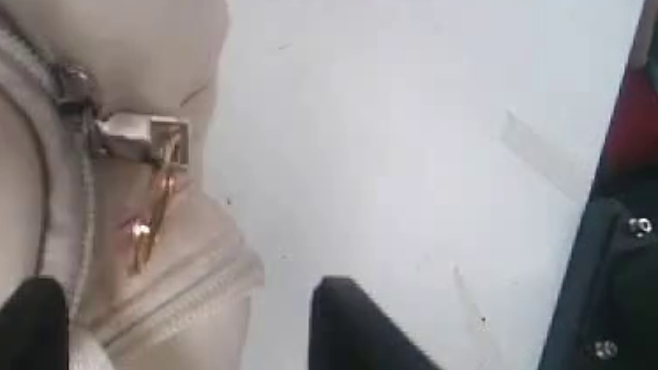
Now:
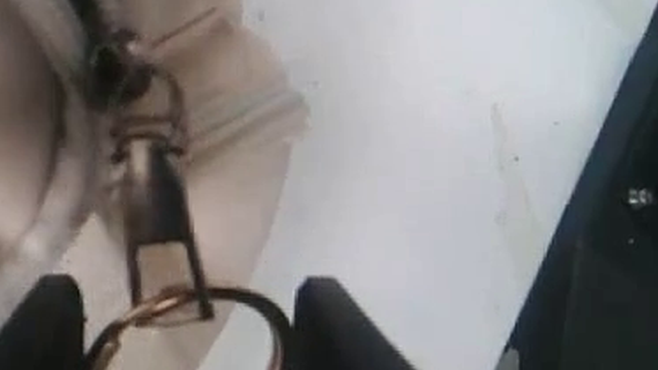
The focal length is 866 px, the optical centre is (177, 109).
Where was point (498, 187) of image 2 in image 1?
[468, 347]
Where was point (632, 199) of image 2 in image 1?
[599, 352]
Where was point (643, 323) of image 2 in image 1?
out of view
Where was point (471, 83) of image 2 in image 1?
[430, 251]
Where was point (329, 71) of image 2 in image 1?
[294, 246]
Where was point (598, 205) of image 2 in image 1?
[568, 359]
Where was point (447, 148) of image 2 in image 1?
[414, 312]
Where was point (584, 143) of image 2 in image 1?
[547, 301]
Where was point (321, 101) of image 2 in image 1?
[290, 273]
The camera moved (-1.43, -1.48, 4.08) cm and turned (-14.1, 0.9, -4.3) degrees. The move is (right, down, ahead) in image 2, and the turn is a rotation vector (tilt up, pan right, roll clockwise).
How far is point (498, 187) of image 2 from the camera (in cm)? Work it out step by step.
In image 1: (468, 347)
Lens distortion: small
Corrected for the turn = (468, 347) rotated by (14.1, -0.9, 4.3) degrees = (432, 147)
Shift in x = 432 - 498 = -66 px
Pixels from centre = 432 - 177 = 255 px
Depth = (focal length * move right - pixels from centre * move ahead) / shift = (866 * (-1.43) - 255 * 4.08) / (-66) = (-1238.38 - 1040.4) / (-66) = -2278.78 / (-66) = 34.5 cm
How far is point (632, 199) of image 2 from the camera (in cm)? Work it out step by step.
In image 1: (599, 352)
Lens distortion: small
Corrected for the turn = (599, 352) rotated by (14.1, -0.9, 4.3) degrees = (555, 161)
Shift in x = 555 - 632 = -77 px
Pixels from centre = 555 - 177 = 378 px
Depth = (focal length * move right - pixels from centre * move ahead) / shift = (866 * (-1.43) - 378 * 4.08) / (-77) = (-1238.38 - 1542.24) / (-77) = -2780.62 / (-77) = 36.1 cm
